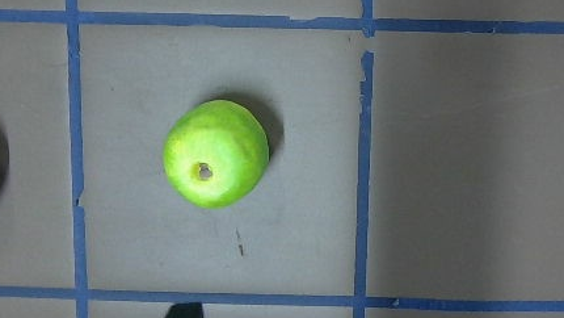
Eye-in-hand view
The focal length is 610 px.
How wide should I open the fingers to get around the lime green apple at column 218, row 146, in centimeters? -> About 8.0 centimeters
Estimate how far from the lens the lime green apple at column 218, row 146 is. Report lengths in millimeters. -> About 443 millimeters
